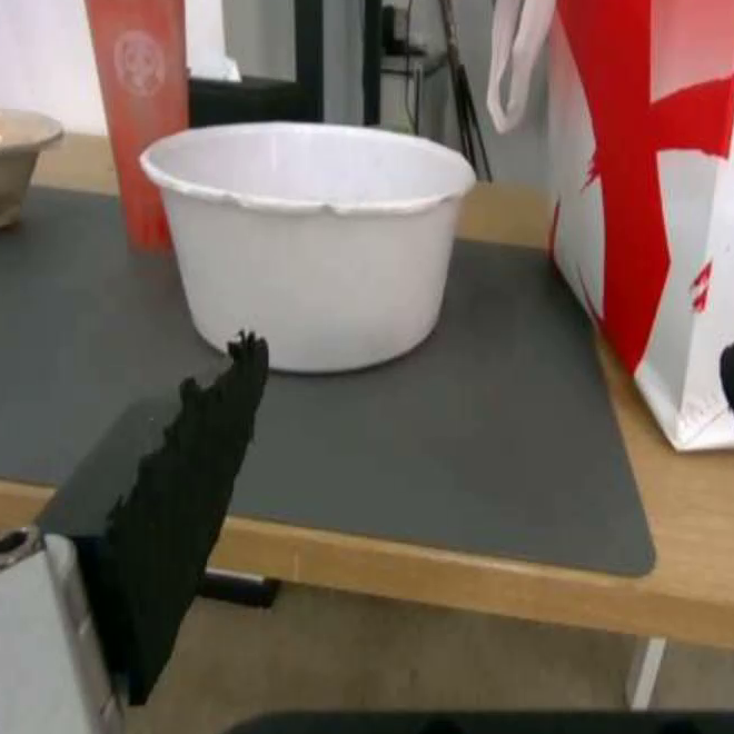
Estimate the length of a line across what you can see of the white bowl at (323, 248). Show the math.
Physical span ≈ 18.1 cm
Edges: (173, 240), (449, 255)
Span in the image = √((449 - 173)² + (255 - 240)²) = 276 px
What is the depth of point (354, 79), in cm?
134.9
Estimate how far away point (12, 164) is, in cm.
48.0
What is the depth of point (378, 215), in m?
0.32
